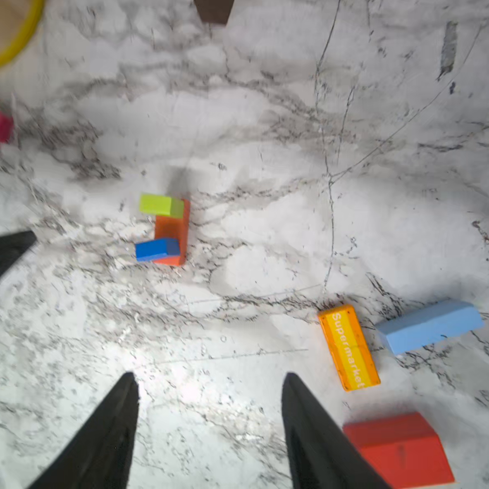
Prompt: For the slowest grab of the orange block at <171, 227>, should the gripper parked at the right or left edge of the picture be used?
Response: right

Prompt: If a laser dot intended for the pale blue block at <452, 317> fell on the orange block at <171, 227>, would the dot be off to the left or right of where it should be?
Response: left

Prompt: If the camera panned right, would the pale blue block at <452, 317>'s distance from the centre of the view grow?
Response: no

